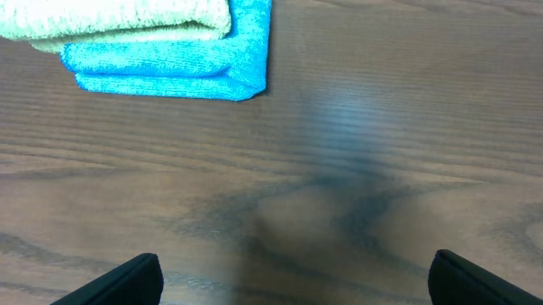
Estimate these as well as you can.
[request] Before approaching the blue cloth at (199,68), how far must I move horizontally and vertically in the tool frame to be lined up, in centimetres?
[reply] left 6.7 centimetres, then up 3.9 centimetres
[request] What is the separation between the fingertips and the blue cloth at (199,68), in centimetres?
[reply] 17.1 centimetres
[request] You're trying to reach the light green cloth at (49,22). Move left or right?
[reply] left
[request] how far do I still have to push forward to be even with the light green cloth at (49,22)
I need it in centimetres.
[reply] 14.4 centimetres
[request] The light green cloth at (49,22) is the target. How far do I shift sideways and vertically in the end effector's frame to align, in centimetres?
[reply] left 16.1 centimetres, then up 7.1 centimetres
